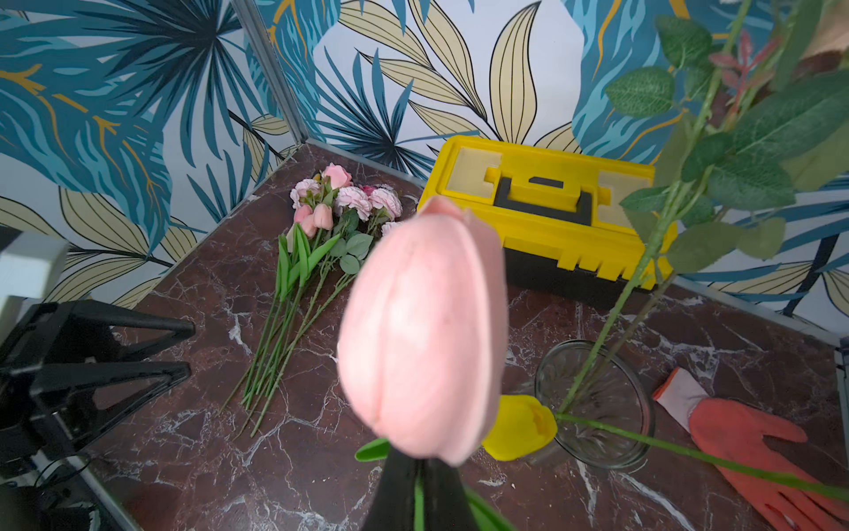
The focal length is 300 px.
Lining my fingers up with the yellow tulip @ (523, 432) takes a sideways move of 6 cm to the right.
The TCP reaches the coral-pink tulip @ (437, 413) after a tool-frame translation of 0 cm to the right, 3 cm up and 1 cm back.
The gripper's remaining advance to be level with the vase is 14 cm.
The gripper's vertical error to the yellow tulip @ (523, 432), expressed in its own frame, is 7 cm down.
